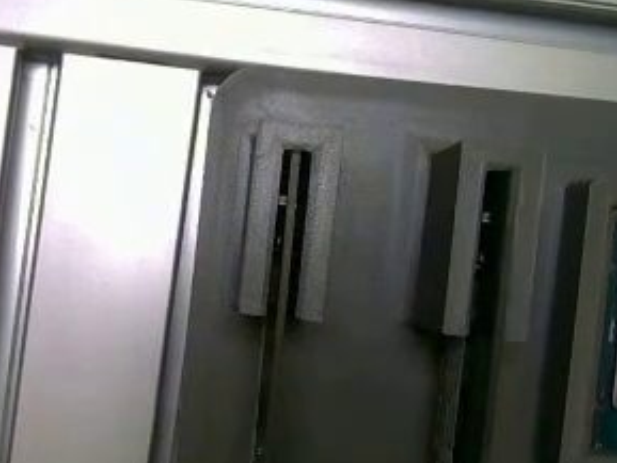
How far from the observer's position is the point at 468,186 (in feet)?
0.51

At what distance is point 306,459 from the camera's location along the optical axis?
170 mm

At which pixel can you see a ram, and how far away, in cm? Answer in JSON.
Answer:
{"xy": [265, 404], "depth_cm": 16.4}

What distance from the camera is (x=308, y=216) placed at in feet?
0.50

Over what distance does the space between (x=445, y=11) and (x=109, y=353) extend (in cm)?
10.4

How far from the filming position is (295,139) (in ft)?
0.49

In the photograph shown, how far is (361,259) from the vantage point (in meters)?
0.17

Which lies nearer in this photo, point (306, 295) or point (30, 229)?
point (306, 295)

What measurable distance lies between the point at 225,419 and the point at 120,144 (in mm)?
62

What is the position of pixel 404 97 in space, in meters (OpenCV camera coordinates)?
(0.019, -0.027, 0.178)

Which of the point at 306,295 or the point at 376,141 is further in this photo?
the point at 376,141

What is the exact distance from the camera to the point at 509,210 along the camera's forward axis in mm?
156

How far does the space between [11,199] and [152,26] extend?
4.7cm

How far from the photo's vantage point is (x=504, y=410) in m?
0.17

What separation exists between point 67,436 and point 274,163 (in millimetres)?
74

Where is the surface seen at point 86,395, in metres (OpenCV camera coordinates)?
(-0.047, 0.035, 0.172)

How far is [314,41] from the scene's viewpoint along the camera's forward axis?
18.1 centimetres
